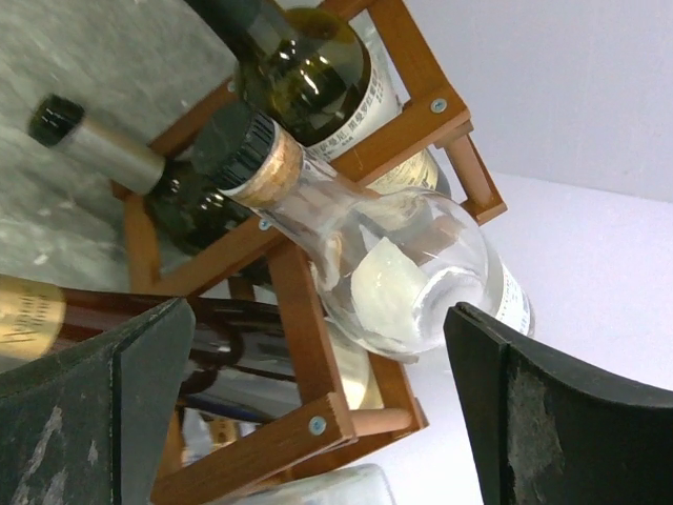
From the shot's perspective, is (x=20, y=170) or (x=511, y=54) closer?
(x=20, y=170)

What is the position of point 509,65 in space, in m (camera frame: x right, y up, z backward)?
(0.190, 0.205, -0.498)

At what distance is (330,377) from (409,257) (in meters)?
0.065

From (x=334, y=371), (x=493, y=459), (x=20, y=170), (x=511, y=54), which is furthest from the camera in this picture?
(x=511, y=54)

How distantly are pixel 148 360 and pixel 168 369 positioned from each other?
1.4cm

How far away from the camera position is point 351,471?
12.12 inches

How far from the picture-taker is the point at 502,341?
0.101m

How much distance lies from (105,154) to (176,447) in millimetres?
167

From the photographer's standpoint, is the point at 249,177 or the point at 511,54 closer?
the point at 249,177

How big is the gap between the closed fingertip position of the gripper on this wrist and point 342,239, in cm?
4.1

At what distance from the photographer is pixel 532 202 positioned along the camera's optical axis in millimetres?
590

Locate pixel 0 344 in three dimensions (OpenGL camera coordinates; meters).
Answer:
(-0.122, -0.033, -0.163)

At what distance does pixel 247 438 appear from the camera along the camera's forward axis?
210mm

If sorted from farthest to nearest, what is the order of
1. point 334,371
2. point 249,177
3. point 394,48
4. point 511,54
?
point 511,54 → point 394,48 → point 334,371 → point 249,177

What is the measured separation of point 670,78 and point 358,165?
1.251 ft

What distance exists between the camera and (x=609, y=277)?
0.502 metres

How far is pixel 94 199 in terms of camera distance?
316 millimetres

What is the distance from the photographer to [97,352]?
95 millimetres

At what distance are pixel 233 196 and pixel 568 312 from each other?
45.5 cm

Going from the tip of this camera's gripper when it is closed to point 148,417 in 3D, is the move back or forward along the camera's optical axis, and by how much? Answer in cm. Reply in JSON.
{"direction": "back", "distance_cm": 3.4}

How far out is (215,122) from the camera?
146 millimetres

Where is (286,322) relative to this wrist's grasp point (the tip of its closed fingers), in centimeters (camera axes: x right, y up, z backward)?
(-1.9, -1.7, -7.9)

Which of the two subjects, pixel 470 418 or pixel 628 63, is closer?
pixel 470 418

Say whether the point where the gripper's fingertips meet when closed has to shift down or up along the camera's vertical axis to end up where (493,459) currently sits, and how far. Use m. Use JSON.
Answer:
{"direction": "down", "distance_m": 0.029}

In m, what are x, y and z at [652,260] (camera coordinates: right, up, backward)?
(0.347, -0.009, -0.497)

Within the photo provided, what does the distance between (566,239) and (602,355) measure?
14.7cm

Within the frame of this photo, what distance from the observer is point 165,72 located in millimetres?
334
